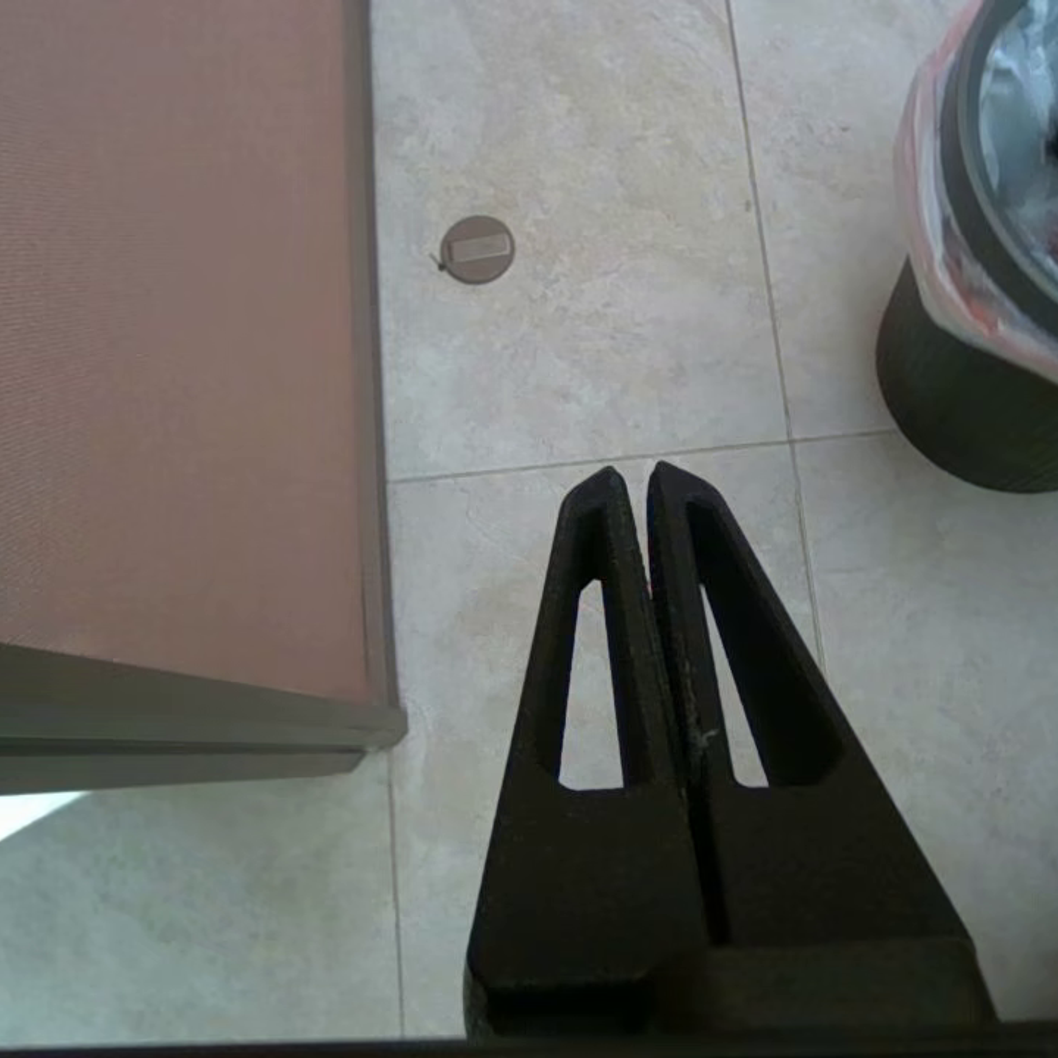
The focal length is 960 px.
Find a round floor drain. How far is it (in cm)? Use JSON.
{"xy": [478, 244], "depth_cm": 76.4}
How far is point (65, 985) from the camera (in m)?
0.68
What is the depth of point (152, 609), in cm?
35.9
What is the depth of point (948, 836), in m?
0.64
